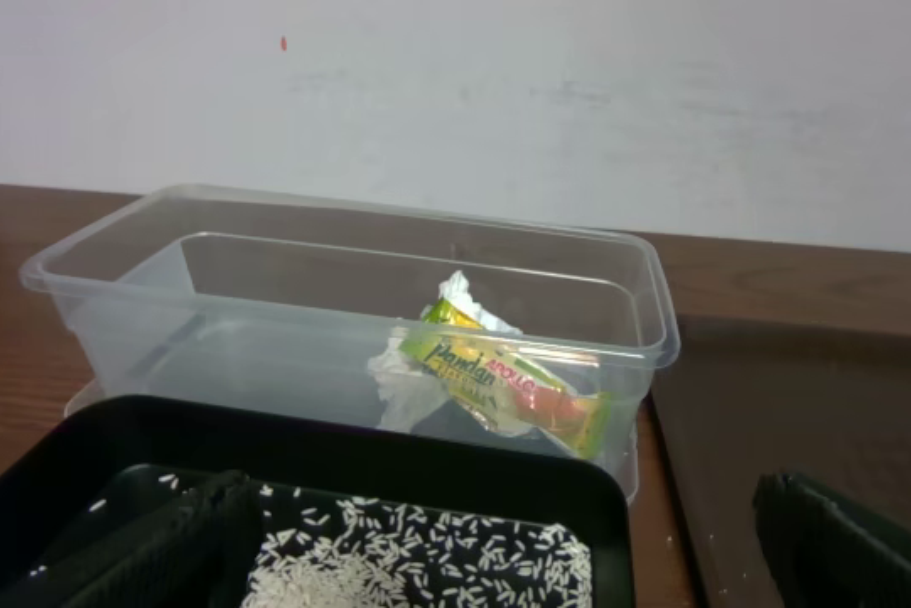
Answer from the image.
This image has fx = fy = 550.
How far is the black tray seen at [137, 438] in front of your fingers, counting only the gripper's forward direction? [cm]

15.2 cm

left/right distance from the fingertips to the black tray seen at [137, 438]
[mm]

left by 192 mm

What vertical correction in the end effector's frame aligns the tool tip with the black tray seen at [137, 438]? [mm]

down by 115 mm

